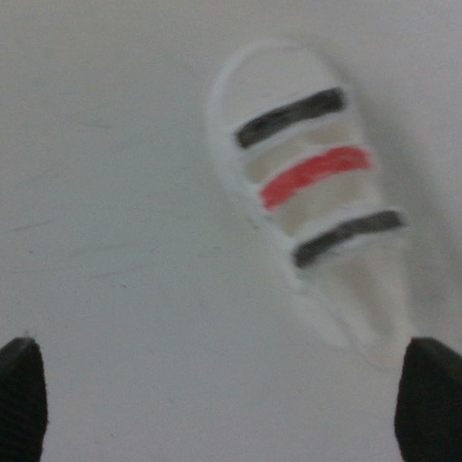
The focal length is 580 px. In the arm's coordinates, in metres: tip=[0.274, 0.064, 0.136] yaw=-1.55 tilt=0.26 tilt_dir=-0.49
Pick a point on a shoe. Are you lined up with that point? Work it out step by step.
Shoe: at (313, 204)
Where the gripper would land: (168, 276)
Error right in the image ~ 0.046 m
Error up in the image ~ 0.032 m
Image right, in the arm's axes = (cos(yaw), sin(yaw)) = (cos(-1.55), sin(-1.55)) = (0.021, -1.000)
Image up, in the arm's axes = (-sin(yaw), cos(yaw)) = (1.000, 0.021)
Move = error right * image right + error up * image up = 0.046 * (0.021, -1.000) + 0.032 * (1.000, 0.021) = (0.033, -0.045) m
New position = tip + move = (0.274, 0.064) + (0.033, -0.045) = (0.307, 0.019) m
Distance to move = sqrt(0.033**2 + (-0.045)**2) = 0.056 m
Lined up (within 0.02 m)? 0.056 >= 0.02, so no
